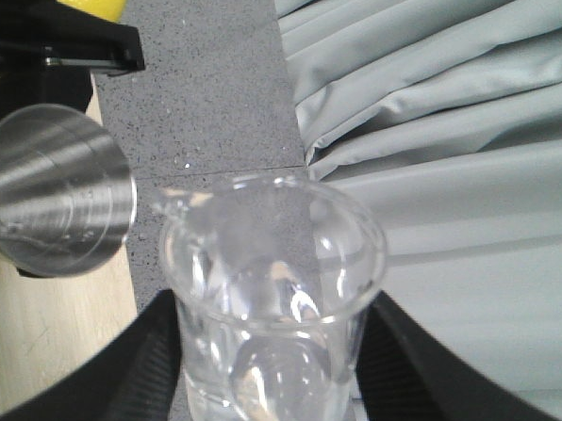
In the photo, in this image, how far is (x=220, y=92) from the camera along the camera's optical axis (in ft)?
1.58

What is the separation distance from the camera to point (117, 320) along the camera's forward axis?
1.037ft

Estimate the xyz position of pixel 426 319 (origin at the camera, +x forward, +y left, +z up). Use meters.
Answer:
(0.573, -0.178, -0.133)

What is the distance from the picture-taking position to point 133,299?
33.0cm

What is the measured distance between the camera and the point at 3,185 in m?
0.12

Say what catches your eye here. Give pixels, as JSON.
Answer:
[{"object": "glass beaker", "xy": [272, 292]}]

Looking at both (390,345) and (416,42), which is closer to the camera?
(390,345)

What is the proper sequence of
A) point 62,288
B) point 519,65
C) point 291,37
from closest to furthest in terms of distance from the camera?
point 62,288 → point 519,65 → point 291,37

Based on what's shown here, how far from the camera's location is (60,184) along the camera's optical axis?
12.9 cm

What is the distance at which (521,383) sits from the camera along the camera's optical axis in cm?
52.5

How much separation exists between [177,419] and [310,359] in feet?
1.06

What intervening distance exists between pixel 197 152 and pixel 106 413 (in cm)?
38.6

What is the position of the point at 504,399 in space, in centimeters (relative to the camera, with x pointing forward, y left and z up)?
(7.1, -3.4, -2.8)

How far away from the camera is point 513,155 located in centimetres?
48.6

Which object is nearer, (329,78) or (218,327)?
(218,327)

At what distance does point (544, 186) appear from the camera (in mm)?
487

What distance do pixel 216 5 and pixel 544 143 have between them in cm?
37.5

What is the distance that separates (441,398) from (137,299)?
31.6 cm
